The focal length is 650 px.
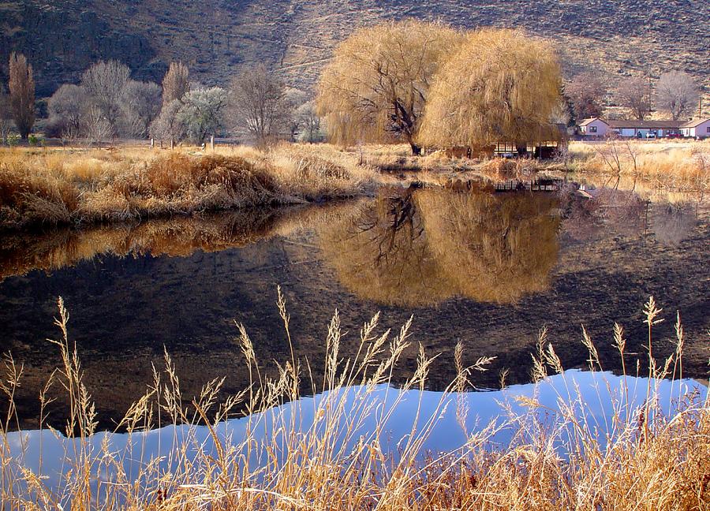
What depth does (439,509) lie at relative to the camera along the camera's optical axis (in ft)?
9.80

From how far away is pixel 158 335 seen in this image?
766cm

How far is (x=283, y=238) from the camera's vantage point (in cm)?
1389

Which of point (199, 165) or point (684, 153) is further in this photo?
point (684, 153)

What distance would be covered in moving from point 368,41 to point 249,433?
3617 cm

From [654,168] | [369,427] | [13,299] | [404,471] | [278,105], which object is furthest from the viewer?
[278,105]

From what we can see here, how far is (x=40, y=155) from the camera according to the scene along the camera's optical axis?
19.7 meters

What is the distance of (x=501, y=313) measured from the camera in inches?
328

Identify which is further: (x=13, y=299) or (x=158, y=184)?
(x=158, y=184)

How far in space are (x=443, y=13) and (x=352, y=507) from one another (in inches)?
3041

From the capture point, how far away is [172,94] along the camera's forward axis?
48.9m

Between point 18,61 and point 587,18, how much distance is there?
6075 cm

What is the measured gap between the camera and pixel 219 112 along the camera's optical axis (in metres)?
44.8

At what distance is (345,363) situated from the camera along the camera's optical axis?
660 centimetres

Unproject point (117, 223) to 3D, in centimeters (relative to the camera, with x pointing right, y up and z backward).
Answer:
(-570, 77, -1560)

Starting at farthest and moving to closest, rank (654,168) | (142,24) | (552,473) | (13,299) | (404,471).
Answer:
(142,24) → (654,168) → (13,299) → (552,473) → (404,471)

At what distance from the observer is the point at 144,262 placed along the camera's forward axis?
11477 mm

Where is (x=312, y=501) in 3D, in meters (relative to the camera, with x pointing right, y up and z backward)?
(-0.18, -1.01, -2.68)

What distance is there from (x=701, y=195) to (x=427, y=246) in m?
12.6

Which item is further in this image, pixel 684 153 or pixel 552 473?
pixel 684 153

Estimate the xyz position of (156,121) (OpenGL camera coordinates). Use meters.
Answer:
(-13.09, 8.82, -42.97)

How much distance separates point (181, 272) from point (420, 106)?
29481mm

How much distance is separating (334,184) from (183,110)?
2627cm
